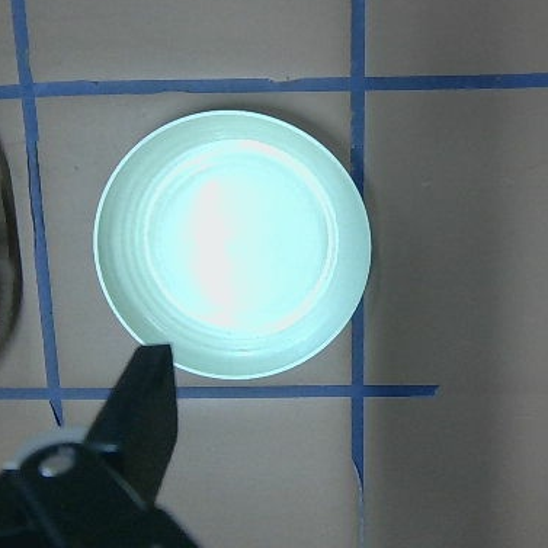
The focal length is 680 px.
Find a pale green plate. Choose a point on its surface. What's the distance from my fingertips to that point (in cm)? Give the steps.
Where the fingertips would meet: pixel (377, 361), depth ≈ 15.9 cm
Pale green plate: pixel (233, 243), depth ≈ 49.7 cm
Forward = object depth − fingertip depth = 49.7 − 15.9 = 33.8 cm
Right of the fingertips ≈ -8.1 cm
Down from the fingertips ≈ -0.4 cm
Straight-line distance = √(forward² + right² + down²) = √(33.8² + (-8.1)² + (-0.4)²) = 34.8 cm
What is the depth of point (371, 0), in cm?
46.9
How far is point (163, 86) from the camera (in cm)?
48.1
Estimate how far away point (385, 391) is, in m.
0.527
